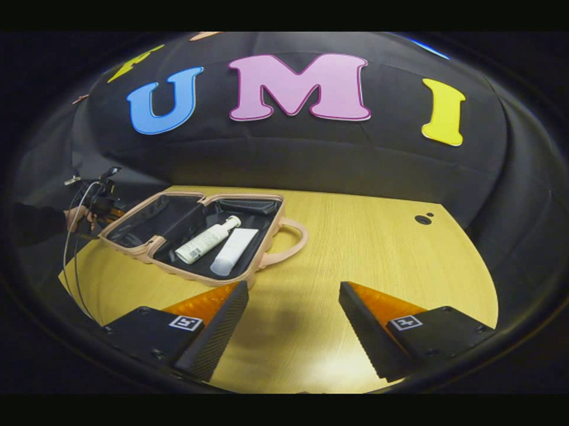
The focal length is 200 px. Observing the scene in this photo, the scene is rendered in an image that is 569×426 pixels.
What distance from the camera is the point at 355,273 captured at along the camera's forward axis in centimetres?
32.9

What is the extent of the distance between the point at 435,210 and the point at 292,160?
20.32 inches

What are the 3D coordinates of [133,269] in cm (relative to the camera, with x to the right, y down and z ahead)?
(-37.4, 15.3, 33.4)

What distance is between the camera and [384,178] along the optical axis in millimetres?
510

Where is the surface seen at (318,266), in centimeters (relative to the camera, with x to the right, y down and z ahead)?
(6.6, 11.8, 35.1)

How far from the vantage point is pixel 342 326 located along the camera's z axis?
23.7 cm

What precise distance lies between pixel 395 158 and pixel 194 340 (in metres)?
0.585

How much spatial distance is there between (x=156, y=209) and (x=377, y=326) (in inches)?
23.81

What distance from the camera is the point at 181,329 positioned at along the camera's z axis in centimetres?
6.3

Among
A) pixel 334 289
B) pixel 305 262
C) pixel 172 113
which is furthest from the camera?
pixel 172 113

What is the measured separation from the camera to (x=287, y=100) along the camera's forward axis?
15.80 inches

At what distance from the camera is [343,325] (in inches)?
9.39

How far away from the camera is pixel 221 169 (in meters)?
0.595

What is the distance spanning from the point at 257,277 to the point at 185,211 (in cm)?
26.5

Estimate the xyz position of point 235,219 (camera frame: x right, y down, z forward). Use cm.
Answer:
(-12.2, 1.9, 45.5)

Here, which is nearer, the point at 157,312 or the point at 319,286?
the point at 157,312

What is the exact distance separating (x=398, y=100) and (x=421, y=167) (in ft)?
0.777

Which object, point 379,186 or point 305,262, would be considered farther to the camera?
point 379,186

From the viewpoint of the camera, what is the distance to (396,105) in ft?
1.144

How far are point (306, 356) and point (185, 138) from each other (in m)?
0.703

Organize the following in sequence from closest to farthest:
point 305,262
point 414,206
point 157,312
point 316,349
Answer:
point 157,312
point 316,349
point 305,262
point 414,206

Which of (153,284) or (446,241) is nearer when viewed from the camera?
(153,284)

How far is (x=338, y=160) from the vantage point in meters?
0.502
